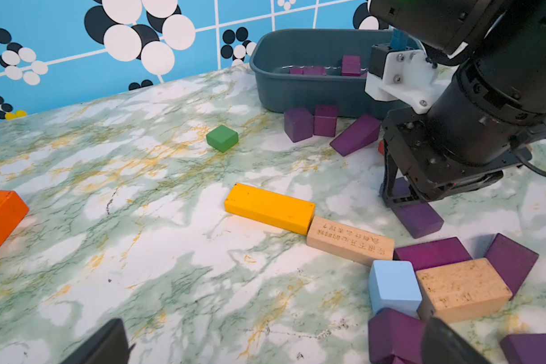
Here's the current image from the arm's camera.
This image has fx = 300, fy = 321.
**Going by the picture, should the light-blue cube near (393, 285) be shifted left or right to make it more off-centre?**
right

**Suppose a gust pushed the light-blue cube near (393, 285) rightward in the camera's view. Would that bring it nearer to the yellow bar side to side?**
no

